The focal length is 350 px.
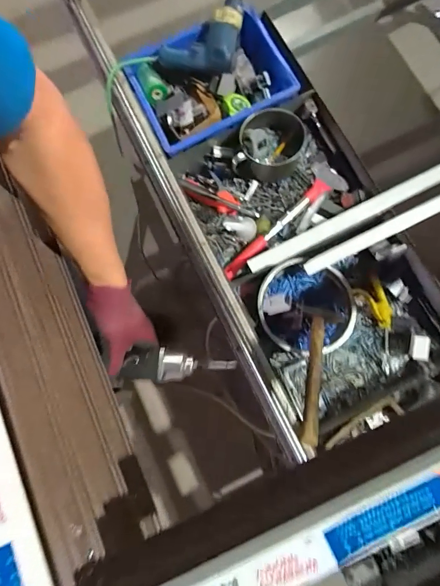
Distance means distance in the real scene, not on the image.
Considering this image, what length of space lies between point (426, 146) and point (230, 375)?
1.154 metres

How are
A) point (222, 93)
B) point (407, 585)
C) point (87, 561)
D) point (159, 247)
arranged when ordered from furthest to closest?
point (159, 247)
point (222, 93)
point (407, 585)
point (87, 561)

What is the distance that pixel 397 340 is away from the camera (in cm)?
80.1

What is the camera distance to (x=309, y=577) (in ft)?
0.799

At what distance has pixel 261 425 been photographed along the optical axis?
1.139 meters

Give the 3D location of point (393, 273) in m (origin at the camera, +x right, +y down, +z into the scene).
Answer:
(0.396, -0.047, 0.787)

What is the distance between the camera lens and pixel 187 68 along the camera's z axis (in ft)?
2.712

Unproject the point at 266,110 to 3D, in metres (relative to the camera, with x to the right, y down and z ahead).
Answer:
(0.109, -0.420, 0.790)

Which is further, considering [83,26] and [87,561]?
[83,26]

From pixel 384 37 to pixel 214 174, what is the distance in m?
1.315

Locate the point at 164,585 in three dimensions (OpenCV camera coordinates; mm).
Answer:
(-39, 210, 267)

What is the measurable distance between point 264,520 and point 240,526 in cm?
2.0

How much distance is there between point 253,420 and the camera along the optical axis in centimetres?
115.9

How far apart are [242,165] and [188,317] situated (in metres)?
0.630

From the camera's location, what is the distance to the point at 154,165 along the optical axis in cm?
67.2

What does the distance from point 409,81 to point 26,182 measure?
70.63 inches

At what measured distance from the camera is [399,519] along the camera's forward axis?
245 millimetres

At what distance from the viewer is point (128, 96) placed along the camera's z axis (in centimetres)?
70.3

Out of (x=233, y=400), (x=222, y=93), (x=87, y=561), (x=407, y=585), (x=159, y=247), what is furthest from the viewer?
(x=159, y=247)

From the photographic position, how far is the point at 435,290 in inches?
29.73

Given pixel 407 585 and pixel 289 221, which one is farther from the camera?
pixel 289 221

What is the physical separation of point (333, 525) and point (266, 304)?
0.522 m
